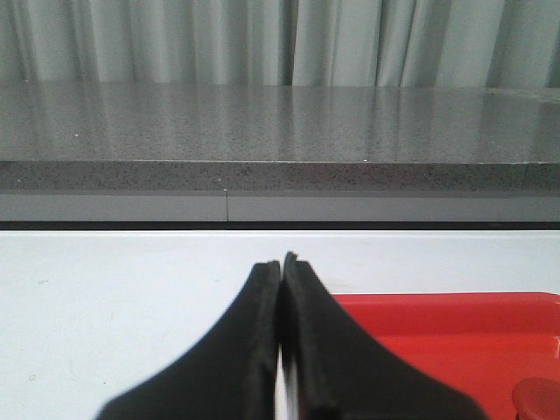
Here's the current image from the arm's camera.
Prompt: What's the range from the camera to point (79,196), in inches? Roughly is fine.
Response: Approximately 22 inches.

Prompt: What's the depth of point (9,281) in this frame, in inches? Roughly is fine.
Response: About 18 inches.

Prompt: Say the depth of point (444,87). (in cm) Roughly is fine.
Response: I'd say 106 centimeters.

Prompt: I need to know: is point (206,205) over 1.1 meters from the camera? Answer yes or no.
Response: no

